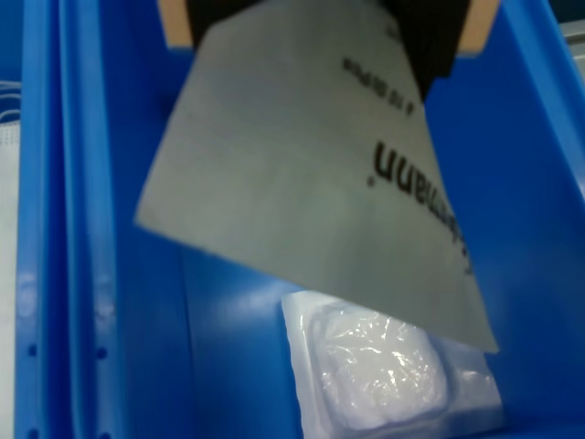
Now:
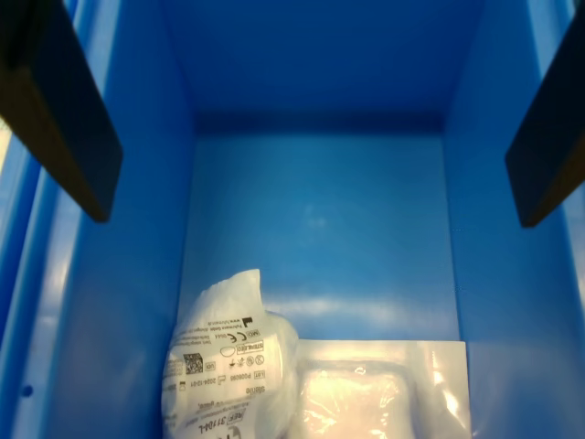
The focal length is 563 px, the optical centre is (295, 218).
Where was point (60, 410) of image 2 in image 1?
[132, 368]
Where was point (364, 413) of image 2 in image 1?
[387, 337]
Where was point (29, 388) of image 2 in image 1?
[102, 351]
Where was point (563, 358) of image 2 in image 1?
[563, 235]
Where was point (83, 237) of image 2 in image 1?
[114, 208]
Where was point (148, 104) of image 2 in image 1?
[128, 86]
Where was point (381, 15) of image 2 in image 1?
out of view
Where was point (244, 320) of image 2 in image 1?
moved
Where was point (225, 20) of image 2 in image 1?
out of view
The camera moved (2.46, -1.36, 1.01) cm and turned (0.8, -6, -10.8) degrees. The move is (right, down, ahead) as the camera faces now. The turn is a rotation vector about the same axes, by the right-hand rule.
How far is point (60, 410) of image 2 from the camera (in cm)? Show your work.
Same point in image 1: (132, 368)
Lens distortion: small
With the camera's turn undone = (132, 368) rotated by (-0.8, 6, 10.8) degrees = (168, 345)
Disparity in x = 168 - 60 = 108 px
Pixels from centre = 168 - 295 = -127 px
Depth = (focal length · move right - pixels from centre · move ahead) / disparity = (563 · 2.46 - (-127) · 1.01) / 108 = (1384.98 - (-128.27)) / 108 = 1513.25 / 108 = 14.0 cm
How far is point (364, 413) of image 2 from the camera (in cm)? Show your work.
Same point in image 1: (387, 337)
Lens distortion: small
With the camera's turn undone = (387, 337) rotated by (-0.8, 6, 10.8) degrees = (423, 369)
Disparity in x = 423 - 364 = 59 px
Pixels from centre = 423 - 295 = 128 px
Depth = (focal length · move right - pixels from centre · move ahead) / disparity = (563 · 2.46 - 128 · 1.01) / 59 = (1384.98 - 129.28) / 59 = 1255.7 / 59 = 21.3 cm
